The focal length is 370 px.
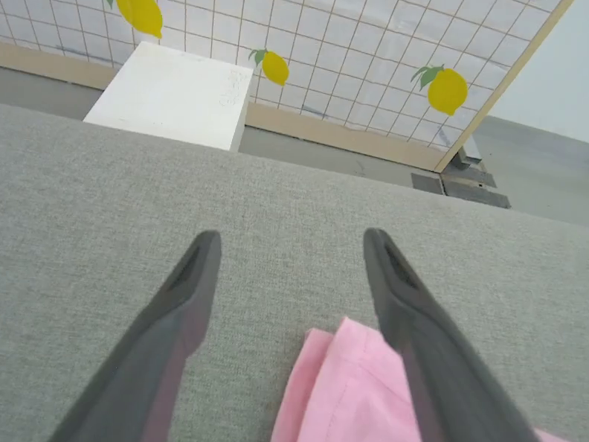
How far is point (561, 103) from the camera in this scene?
0.86m

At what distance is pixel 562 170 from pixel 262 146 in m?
0.77

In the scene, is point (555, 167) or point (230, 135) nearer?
point (230, 135)

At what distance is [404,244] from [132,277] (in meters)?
0.16

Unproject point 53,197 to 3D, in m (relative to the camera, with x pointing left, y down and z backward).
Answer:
(0.132, -0.013, -0.192)

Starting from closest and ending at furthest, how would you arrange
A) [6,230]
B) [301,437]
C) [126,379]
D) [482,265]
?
[126,379]
[301,437]
[6,230]
[482,265]

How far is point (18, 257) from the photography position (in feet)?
0.55

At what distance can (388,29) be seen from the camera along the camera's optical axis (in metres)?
0.59

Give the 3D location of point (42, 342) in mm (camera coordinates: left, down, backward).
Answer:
(106, 51, -148)

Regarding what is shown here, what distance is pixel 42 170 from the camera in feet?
0.66

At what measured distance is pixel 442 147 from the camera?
760 millimetres

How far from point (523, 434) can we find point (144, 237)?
0.18 metres

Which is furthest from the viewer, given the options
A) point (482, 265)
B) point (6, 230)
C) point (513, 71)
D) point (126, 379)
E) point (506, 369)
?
point (513, 71)

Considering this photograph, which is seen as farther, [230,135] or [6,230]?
[230,135]

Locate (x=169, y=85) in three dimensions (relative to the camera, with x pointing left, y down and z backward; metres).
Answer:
(0.203, -0.219, -0.581)

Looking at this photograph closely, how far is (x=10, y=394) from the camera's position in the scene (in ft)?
0.44

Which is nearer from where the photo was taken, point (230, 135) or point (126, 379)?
point (126, 379)

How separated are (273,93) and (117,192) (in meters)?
0.54

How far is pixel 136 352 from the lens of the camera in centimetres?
6.9

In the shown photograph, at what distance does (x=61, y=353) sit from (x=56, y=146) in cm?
13.1

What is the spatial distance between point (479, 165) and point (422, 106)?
0.27m

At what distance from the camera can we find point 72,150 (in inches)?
8.56

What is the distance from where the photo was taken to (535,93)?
33.20 inches
